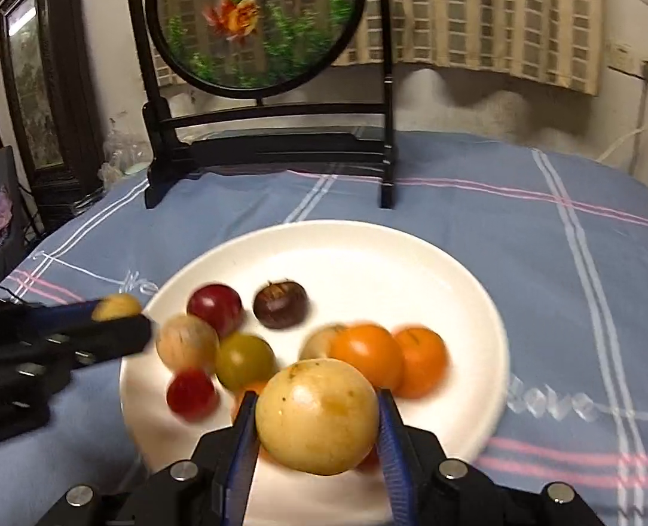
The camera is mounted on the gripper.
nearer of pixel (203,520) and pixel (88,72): pixel (203,520)
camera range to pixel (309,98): 1.067 metres
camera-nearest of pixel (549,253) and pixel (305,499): pixel (305,499)
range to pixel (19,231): 1.430 metres
